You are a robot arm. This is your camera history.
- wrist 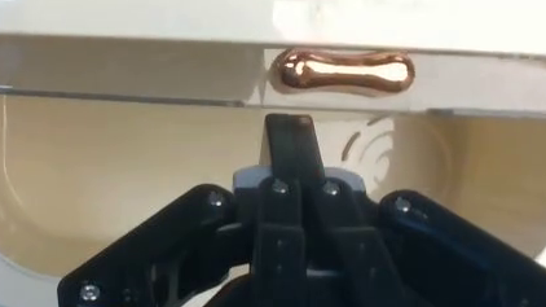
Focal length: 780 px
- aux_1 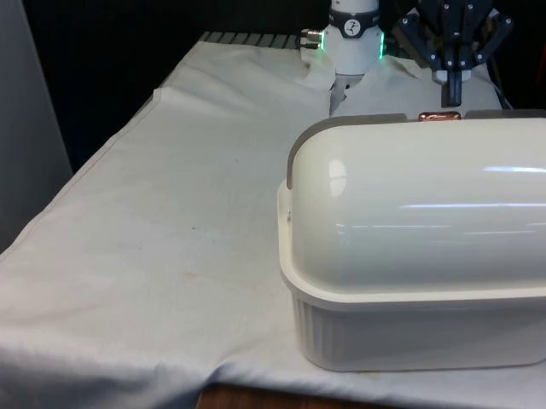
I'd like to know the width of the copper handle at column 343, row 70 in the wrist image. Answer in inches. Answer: 0.5 inches
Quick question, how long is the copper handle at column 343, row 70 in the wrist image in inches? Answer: 1.8 inches
